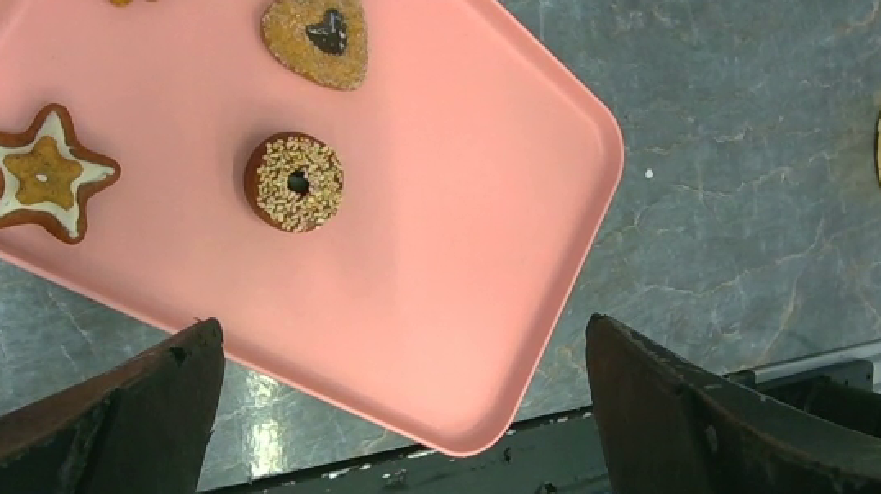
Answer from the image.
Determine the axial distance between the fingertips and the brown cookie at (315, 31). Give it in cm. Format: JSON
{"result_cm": 17.9}

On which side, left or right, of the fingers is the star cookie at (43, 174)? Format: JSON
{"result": "left"}

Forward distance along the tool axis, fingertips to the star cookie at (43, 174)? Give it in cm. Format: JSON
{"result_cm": 9.1}

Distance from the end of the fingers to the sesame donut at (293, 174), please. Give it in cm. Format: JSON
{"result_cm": 15.5}

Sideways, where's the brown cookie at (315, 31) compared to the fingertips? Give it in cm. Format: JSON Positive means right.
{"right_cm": -4.0}

